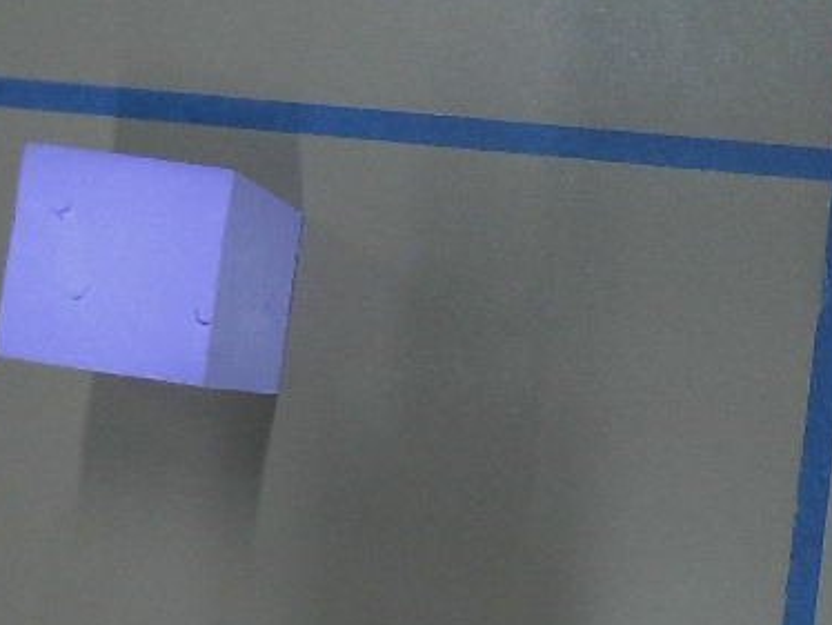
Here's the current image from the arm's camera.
**Could a parallel gripper set to 6 inches close around the purple block? Reply YES or NO.**
YES

**Range to the purple block?**
The distance from the camera to the purple block comes out to 10.9 inches.

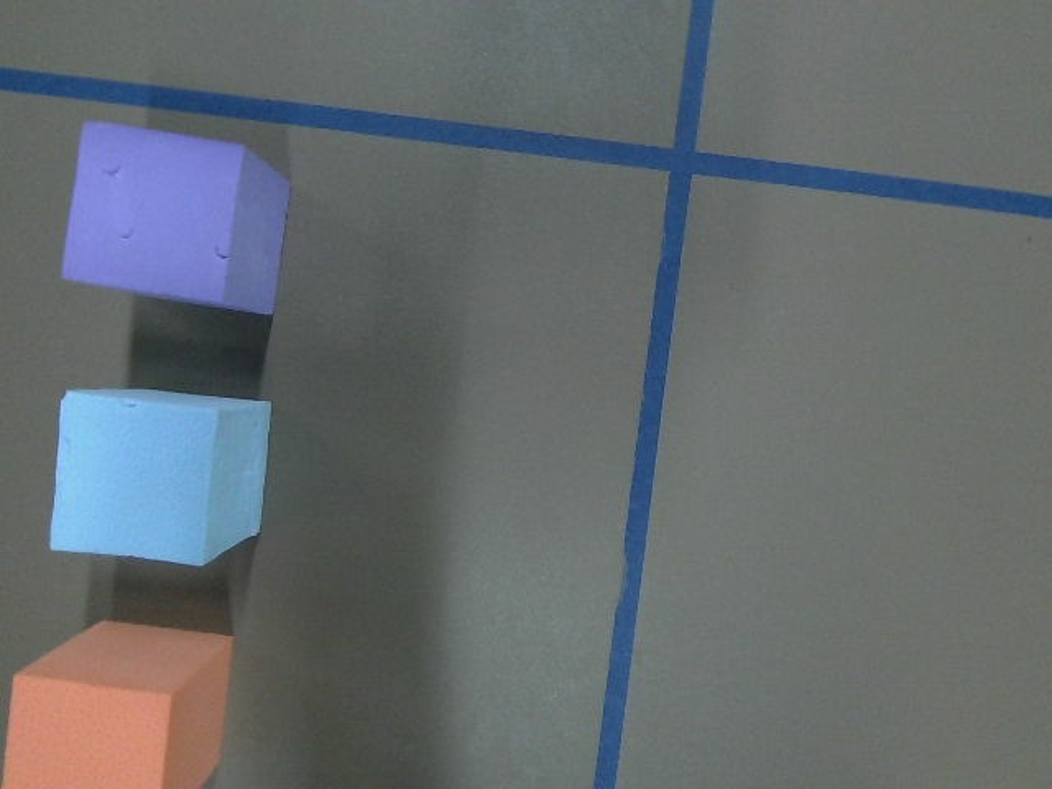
**Range to the orange block at pixel (122, 707)?**
The distance from the camera to the orange block at pixel (122, 707) comes out to 10.9 inches.

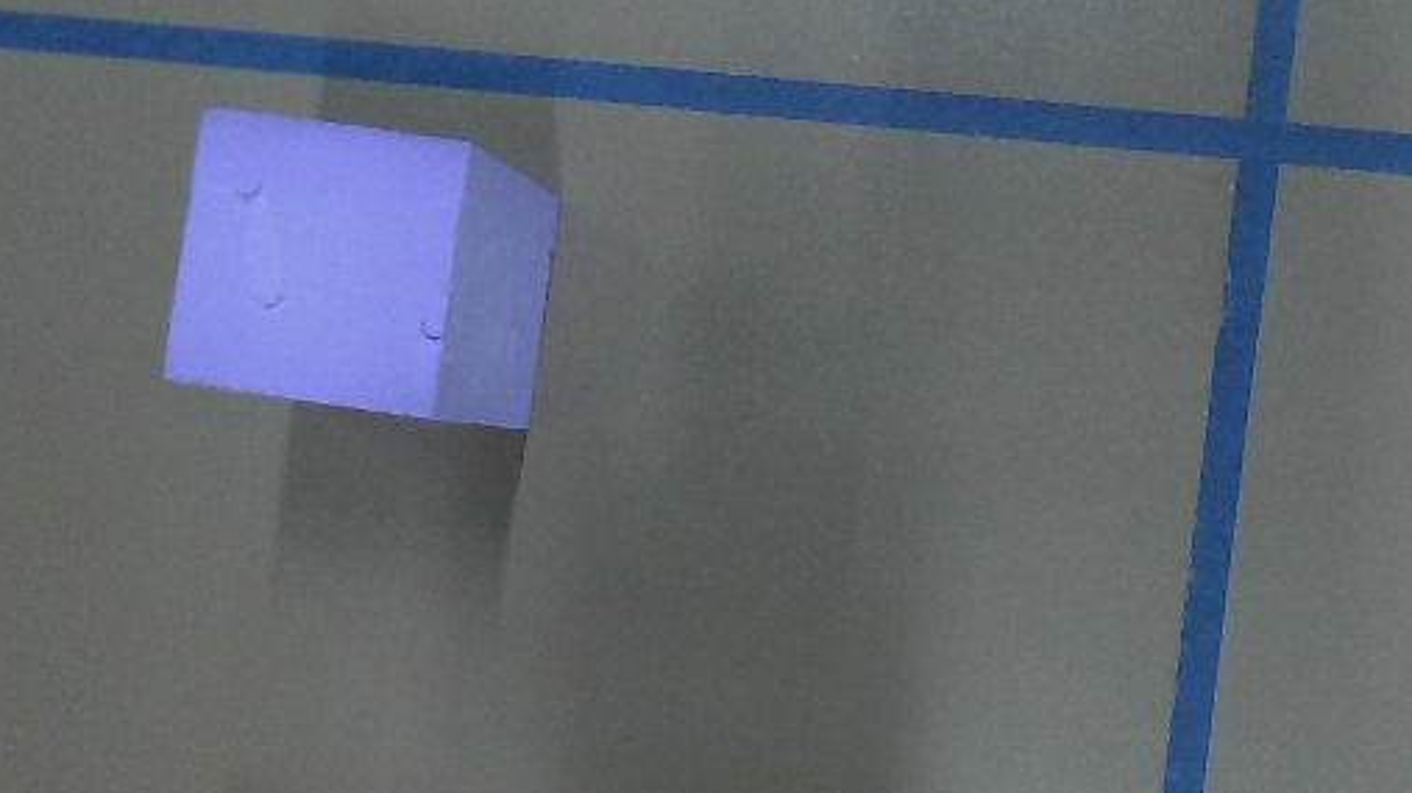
**Range to the purple block?**
The distance from the camera to the purple block comes out to 10.7 inches.

